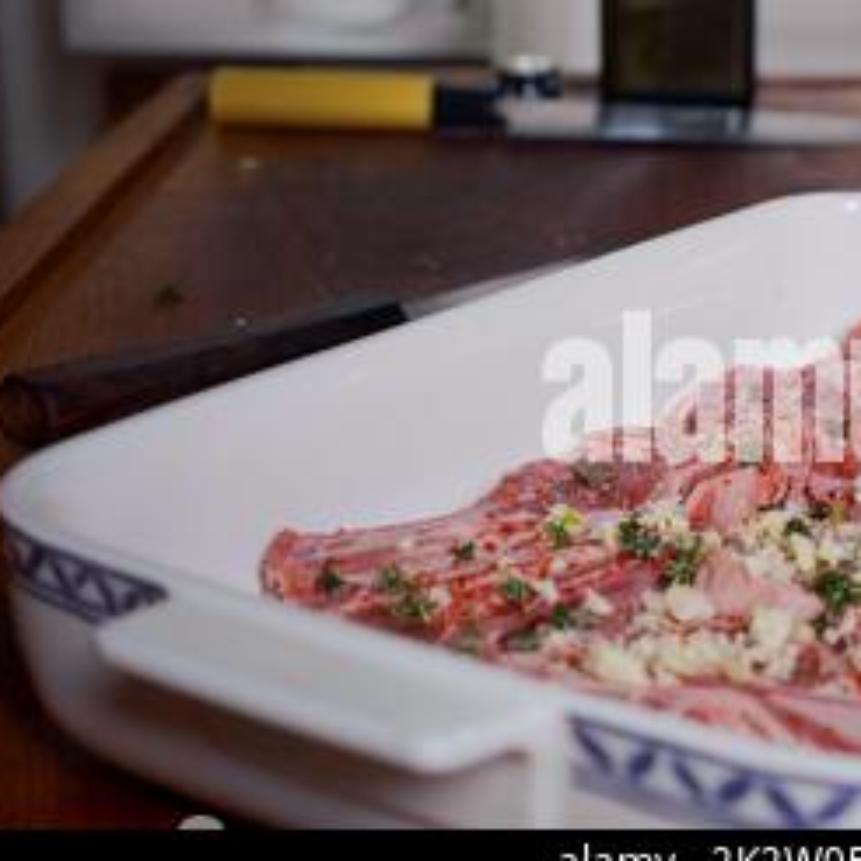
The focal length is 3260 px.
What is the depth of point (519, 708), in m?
0.731
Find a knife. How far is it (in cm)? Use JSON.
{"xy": [526, 110], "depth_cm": 157.8}
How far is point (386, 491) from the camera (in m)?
0.968
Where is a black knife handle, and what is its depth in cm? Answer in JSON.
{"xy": [169, 372], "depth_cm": 100.8}
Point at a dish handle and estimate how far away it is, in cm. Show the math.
Location: (344, 687)
Edge pixels: (103, 628), (565, 754)
Apparent size = √((565 - 103)² + (754 - 628)²) = 479 px
Real size ≈ 10.9 cm
Depth = focal length × real size / apparent size = 3260 × 10.9 / 479 = 74.2 cm
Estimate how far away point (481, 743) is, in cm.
72.3
